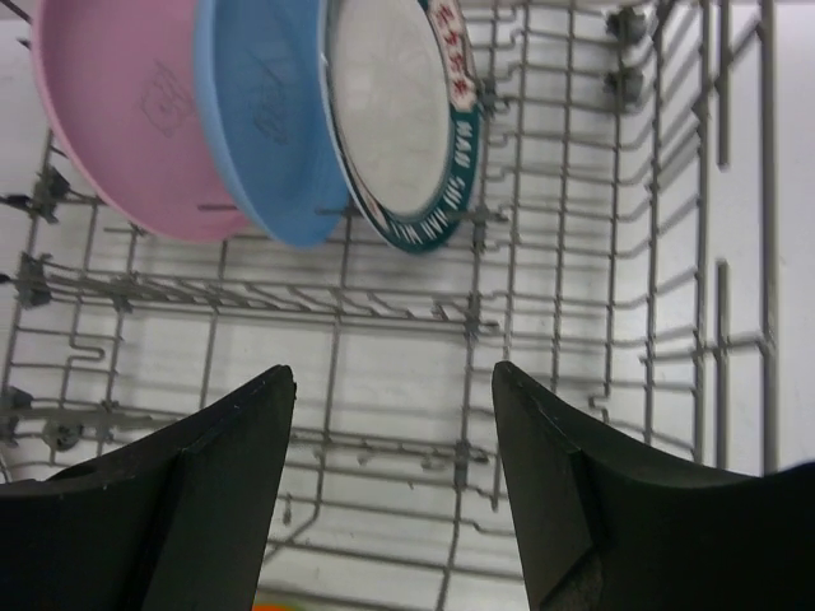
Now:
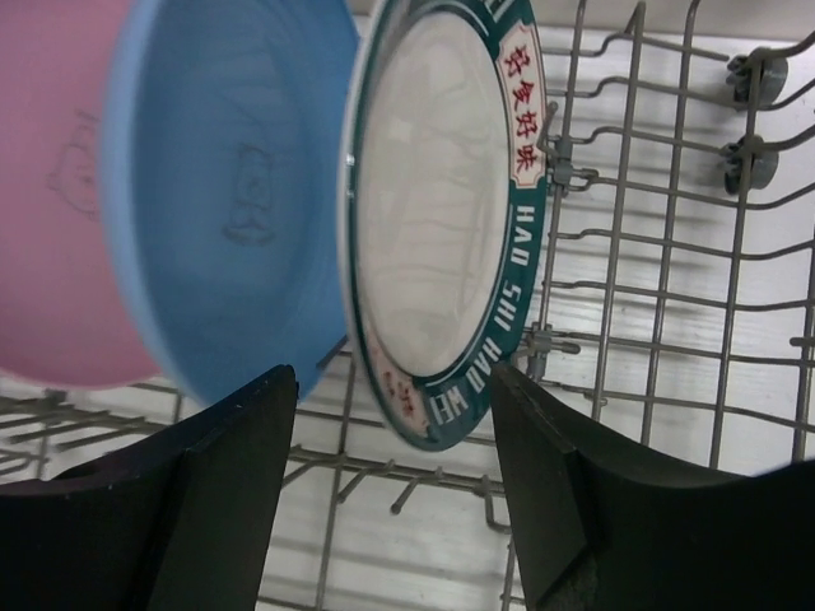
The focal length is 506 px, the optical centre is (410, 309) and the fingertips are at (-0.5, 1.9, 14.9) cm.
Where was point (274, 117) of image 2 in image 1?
[280, 54]
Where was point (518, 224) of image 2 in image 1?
[460, 136]
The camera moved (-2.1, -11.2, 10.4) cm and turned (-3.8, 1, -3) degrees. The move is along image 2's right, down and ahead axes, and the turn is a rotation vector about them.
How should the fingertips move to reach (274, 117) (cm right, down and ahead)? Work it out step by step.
Match in image 1: (280, 54)
Lens distortion: small
Corrected for the turn = (280, 54) rotated by (3.8, -1, 3) degrees = (281, 2)
Disparity in y = 2 − 117 = -115 px
Pixels from centre = 2 − 309 = -307 px
Depth = (focal length × move down − pixels from centre × move ahead) ÷ disparity = (506 × (-11.2) − (-307) × 10.4) ÷ (-115) = (-5667.2 − (-3192.8)) ÷ (-115) = -2474.4 ÷ (-115) = 21.5 cm
Right of the camera = (x − centre x) × depth ÷ focal length = (274 − 410) × 21.5 ÷ 506 = -5.8 cm
Down from the camera = (y − centre y) × depth ÷ focal length = (117 − 309) × 21.5 ÷ 506 = -8.2 cm
From the fingertips = (right, down, depth) − fingertips = (-5.8, -8.2, 21.5) − (-0.5, 1.9, 14.9) = (-5.3, -10.1, 6.6) cm
Between the fingers? no
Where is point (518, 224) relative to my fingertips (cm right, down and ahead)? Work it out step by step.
Match in image 1: (460, 136)
Lens distortion: small
Corrected for the turn = (460, 136) rotated by (3.8, -1, 3) degrees = (462, 101)
Disparity in y = 101 − 224 = -123 px
Pixels from centre = 101 − 309 = -208 px
Depth = (focal length × move down − pixels from centre × move ahead) ÷ disparity = (506 × (-11.2) − (-208) × 10.4) ÷ (-123) = (-5667.2 − (-2163.2)) ÷ (-123) = -3504 ÷ (-123) = 28.5 cm
Right of the camera = (x − centre x) × depth ÷ focal length = (518 − 410) × 28.5 ÷ 506 = 6.1 cm
Down from the camera = (y − centre y) × depth ÷ focal length = (224 − 309) × 28.5 ÷ 506 = -4.8 cm
From the fingertips = (right, down, depth) − fingertips = (6.1, -4.8, 28.5) − (-0.5, 1.9, 14.9) = (6.6, -6.7, 13.6) cm
Between the fingers? no
